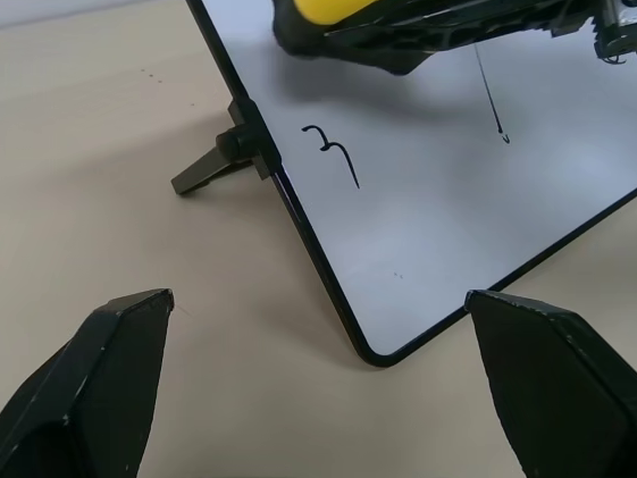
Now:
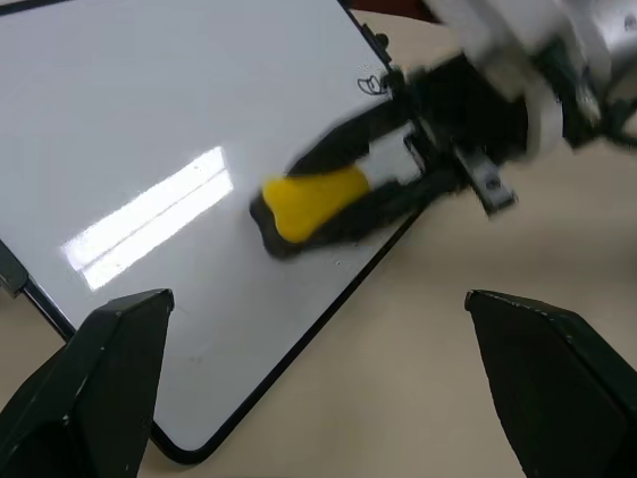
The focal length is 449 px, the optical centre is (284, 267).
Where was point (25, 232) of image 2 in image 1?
[282, 121]
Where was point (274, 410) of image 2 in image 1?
[465, 345]
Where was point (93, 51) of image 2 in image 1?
out of view
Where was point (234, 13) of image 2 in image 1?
out of view
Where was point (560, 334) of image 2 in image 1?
on the gripper
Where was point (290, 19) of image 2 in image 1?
out of view
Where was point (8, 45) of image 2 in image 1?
out of view
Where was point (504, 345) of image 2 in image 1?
on the gripper
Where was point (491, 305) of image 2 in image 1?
on the gripper
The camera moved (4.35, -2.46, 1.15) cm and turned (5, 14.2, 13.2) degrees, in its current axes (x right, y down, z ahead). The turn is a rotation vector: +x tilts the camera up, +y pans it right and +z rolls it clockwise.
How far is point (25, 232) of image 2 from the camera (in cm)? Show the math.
In image 1: (282, 121)
Lens distortion: small
With the camera's turn undone = (282, 121) rotated by (-5, -14.2, -13.2) degrees = (141, 175)
Shift in x = 141 - 25 = 116 px
Pixels from centre = 141 - 284 = -143 px
Depth = (focal length * move right - pixels from centre * move ahead) / shift = (449 * 4.35 - (-143) * 1.15) / 116 = (1953.15 - (-164.45)) / 116 = 2117.6 / 116 = 18.3 cm
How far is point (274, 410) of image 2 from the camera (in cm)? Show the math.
In image 1: (465, 345)
Lens distortion: small
With the camera's turn undone = (465, 345) rotated by (-5, -14.2, -13.2) degrees = (364, 350)
Shift in x = 364 - 274 = 90 px
Pixels from centre = 364 - 284 = 80 px
Depth = (focal length * move right - pixels from centre * move ahead) / shift = (449 * 4.35 - 80 * 1.15) / 90 = (1953.15 - 92) / 90 = 1861.15 / 90 = 20.7 cm
